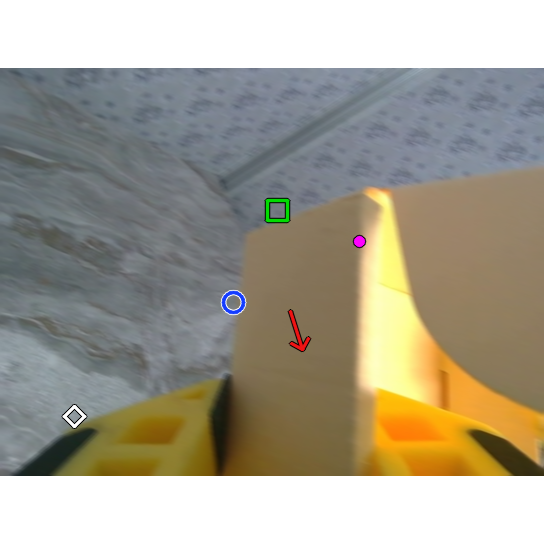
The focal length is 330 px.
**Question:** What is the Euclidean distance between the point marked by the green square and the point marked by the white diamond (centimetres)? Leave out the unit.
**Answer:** 61.8

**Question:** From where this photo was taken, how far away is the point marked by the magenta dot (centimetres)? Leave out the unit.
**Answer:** 6.4

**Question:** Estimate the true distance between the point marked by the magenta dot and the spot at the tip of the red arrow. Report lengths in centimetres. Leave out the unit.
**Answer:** 2.4

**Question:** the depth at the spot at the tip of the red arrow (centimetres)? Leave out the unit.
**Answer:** 6.8

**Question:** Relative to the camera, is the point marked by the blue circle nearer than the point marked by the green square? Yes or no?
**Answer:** Yes.

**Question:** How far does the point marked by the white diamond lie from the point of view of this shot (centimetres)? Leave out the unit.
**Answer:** 27.8

